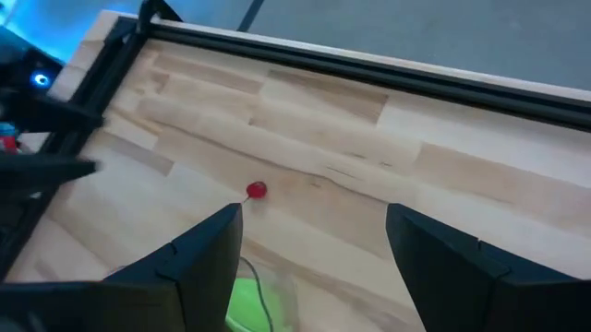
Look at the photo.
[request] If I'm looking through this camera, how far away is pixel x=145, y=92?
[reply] 50.4 cm
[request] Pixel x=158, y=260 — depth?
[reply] 6.4 cm
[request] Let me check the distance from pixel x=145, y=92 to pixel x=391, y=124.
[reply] 40.4 cm
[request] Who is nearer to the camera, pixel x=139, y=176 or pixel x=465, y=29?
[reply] pixel x=139, y=176
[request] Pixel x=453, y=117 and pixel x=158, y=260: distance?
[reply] 33.4 cm
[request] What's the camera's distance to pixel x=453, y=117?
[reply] 32.2 cm
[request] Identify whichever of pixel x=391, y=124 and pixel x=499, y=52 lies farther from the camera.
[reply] pixel x=499, y=52
